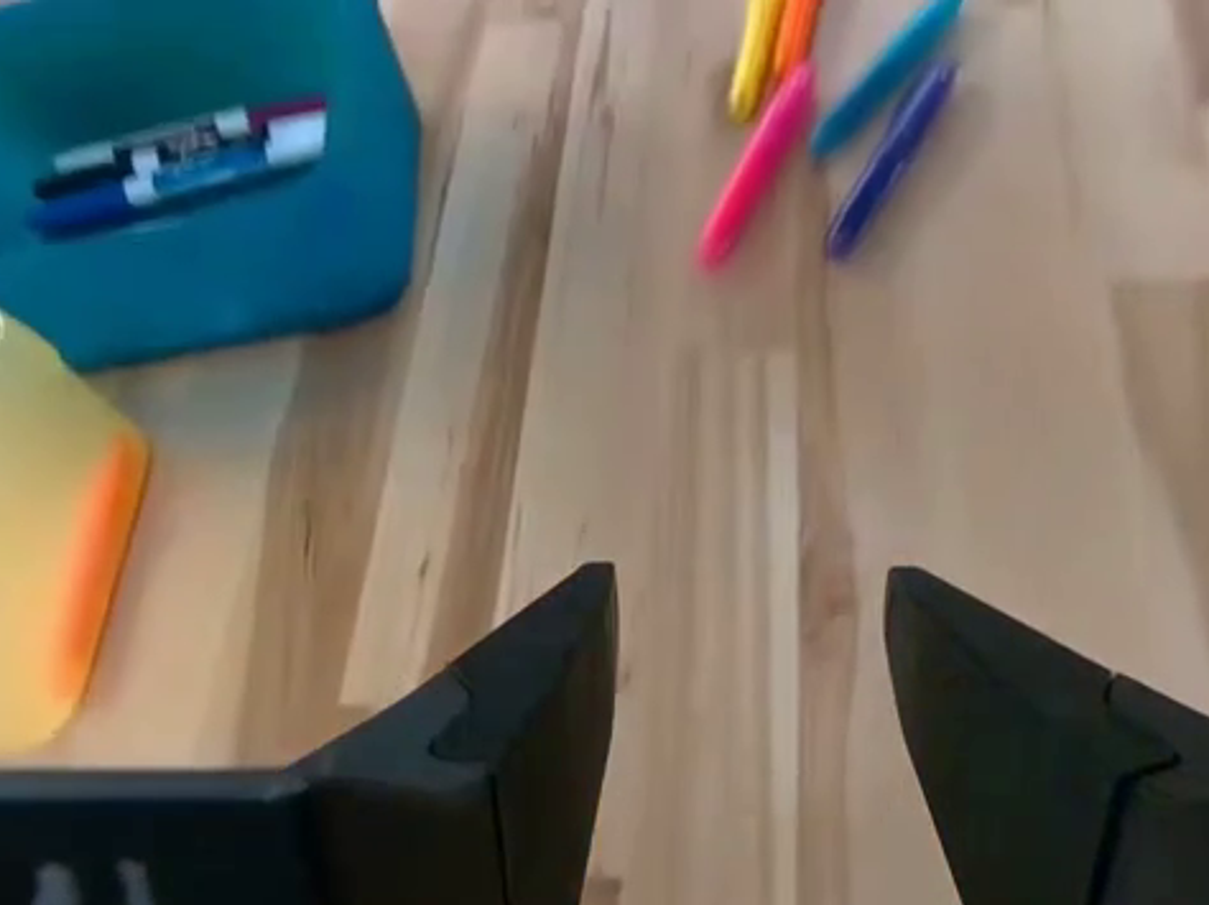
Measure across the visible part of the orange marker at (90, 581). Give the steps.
Real size: about 8.6 cm
Edges: (57, 699), (132, 437)
Apparent size = sqrt((132 - 57)^2 + (699 - 437)^2) = 273 px
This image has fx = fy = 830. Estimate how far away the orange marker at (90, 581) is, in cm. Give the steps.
Depth = focal length * real size / apparent size = 830 * 8.6 / 273 = 26.1 cm
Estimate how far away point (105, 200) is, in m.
0.33
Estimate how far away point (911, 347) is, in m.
0.26
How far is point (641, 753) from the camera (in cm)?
22.0
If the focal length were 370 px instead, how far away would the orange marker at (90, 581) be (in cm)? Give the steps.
Depth = focal length * real size / apparent size = 370 * 8.6 / 273 = 11.7 cm
